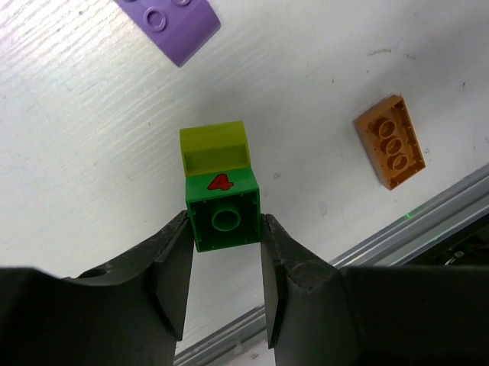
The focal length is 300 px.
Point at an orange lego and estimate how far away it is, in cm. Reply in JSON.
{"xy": [386, 131], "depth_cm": 20.6}
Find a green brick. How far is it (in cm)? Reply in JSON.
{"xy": [225, 213], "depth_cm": 14.5}
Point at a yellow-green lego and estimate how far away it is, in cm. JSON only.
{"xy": [215, 148], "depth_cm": 14.1}
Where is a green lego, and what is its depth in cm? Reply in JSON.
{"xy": [221, 186], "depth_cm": 13.3}
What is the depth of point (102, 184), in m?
0.19
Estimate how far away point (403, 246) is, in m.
0.28
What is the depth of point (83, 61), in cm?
15.4
